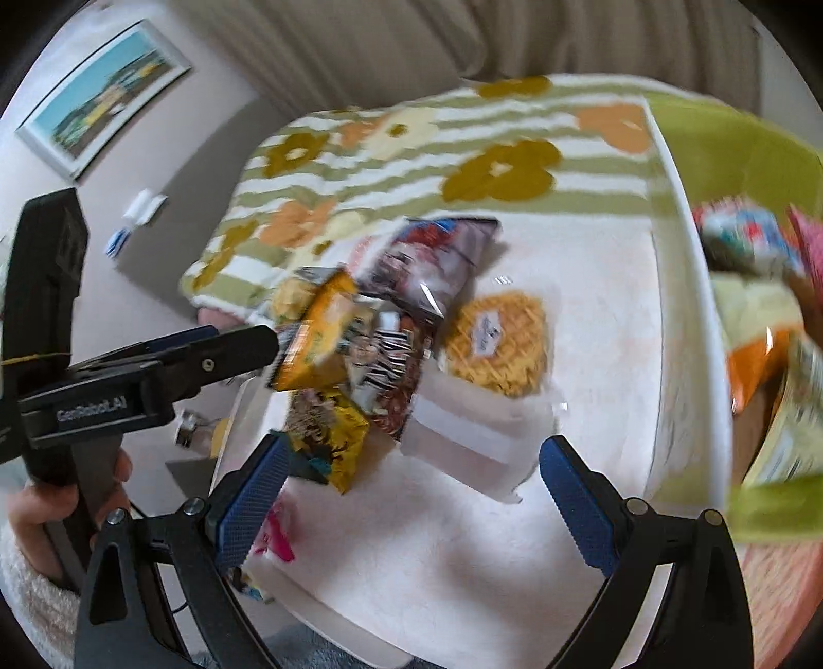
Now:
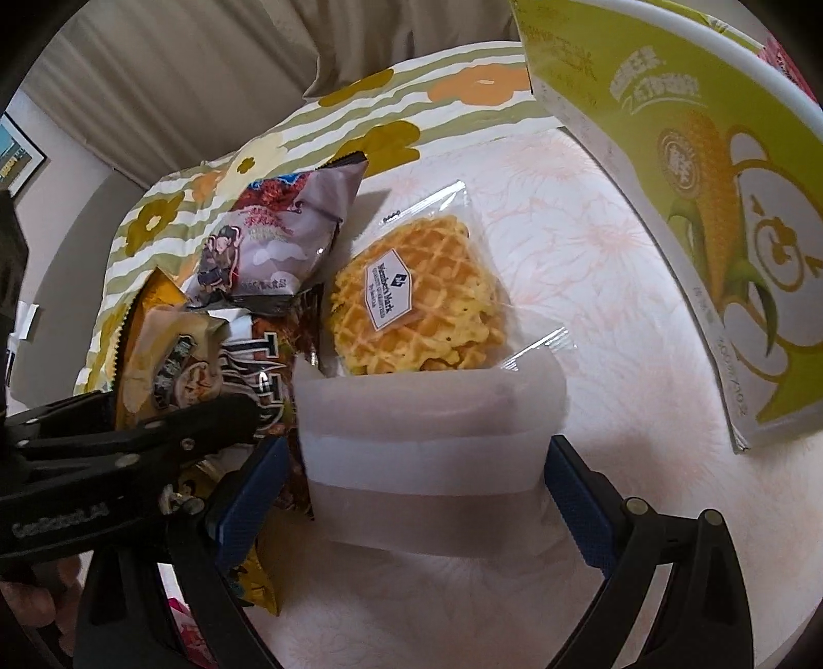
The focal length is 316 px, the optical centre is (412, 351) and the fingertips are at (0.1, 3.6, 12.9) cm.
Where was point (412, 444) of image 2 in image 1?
[466, 425]
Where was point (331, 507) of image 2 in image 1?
[418, 435]
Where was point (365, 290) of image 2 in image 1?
[474, 329]
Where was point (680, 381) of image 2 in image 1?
[626, 457]
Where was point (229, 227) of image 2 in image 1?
[403, 255]
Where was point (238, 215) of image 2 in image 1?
[410, 248]
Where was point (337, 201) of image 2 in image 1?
[475, 252]
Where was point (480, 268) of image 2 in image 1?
[537, 345]
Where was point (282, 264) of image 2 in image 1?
[436, 293]
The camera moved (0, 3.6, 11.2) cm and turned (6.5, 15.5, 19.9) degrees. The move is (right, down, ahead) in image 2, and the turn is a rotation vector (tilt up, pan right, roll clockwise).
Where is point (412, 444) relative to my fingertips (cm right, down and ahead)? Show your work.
Same point in image 1: (466, 425)
Lens distortion: small
Without the rotation = (466, 425) rotated by (-6.5, -15.5, -19.9) degrees = (410, 453)
Disparity in y = 453 - 444 = 9 px, too small to triangulate
Depth ≈ 9.7 cm
Right of the camera = (x - centre x) * depth / focal length = (412 - 412) * 9.7 / 316 = 0.0 cm
Down from the camera = (y - centre y) * depth / focal length = (444 - 351) * 9.7 / 316 = 2.9 cm
Offset = (right, down, depth) - fingertips = (0.0, 2.9, 9.7) - (0.1, 3.6, 12.9) = (-0.1, -0.7, -3.2) cm
If I closed now, would that point be between the fingertips? maybe
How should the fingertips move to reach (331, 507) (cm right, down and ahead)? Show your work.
Same point in image 1: (418, 435)
Lens distortion: too large to triangulate
Depth ≈ 11.0 cm
Right of the camera ≈ -3.2 cm
Down from the camera ≈ 6.1 cm
Offset = (right, down, depth) - fingertips = (-3.2, 6.1, 11.0) - (0.1, 3.6, 12.9) = (-3.3, 2.5, -1.9) cm
If I closed now, would that point be between the fingertips? no
